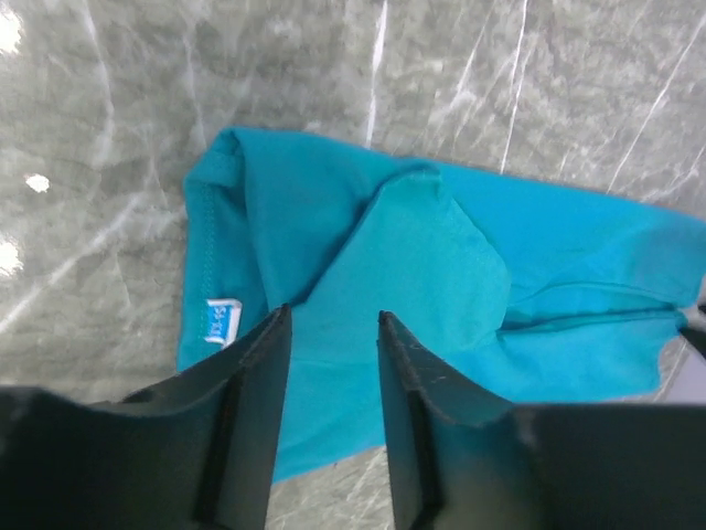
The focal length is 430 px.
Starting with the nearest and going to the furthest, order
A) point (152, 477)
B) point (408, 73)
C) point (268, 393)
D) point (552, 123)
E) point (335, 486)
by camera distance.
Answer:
point (152, 477) < point (268, 393) < point (408, 73) < point (552, 123) < point (335, 486)

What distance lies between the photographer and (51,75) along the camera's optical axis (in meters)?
0.157

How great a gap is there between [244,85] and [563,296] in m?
0.321

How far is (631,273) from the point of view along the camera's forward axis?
0.426m

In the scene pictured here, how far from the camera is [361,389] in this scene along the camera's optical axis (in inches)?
11.01

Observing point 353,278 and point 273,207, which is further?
point 353,278

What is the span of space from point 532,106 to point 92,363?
0.296 m

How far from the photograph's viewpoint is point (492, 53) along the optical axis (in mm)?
250

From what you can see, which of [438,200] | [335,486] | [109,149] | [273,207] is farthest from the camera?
[335,486]

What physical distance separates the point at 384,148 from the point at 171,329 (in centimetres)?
14.7

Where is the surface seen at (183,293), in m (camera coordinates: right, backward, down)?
(-0.082, -0.210, 0.012)

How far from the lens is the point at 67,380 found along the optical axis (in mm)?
201

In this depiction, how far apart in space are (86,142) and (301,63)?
0.098 meters

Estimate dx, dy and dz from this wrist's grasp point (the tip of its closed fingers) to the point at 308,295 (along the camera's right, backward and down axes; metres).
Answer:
(-0.017, -0.080, -0.003)

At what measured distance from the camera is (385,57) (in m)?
0.218

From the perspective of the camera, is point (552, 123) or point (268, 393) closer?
point (268, 393)

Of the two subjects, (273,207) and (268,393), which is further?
(273,207)

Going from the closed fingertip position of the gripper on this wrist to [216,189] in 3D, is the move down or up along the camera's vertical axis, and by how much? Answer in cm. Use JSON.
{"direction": "up", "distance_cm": 5.3}

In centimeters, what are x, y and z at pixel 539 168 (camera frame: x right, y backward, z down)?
(13.5, -30.8, -7.1)

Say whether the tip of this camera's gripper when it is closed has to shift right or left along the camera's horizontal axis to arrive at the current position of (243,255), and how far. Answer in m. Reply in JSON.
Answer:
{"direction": "left", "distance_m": 0.048}

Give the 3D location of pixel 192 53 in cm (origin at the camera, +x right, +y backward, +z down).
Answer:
(-6.5, -17.6, -8.8)

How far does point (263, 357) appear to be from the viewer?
0.101m

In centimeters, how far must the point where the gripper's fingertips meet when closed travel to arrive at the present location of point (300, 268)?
7.9

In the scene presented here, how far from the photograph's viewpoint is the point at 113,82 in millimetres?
166

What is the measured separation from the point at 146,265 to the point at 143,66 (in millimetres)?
85

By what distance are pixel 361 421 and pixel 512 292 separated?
0.151 metres

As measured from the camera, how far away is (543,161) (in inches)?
12.08
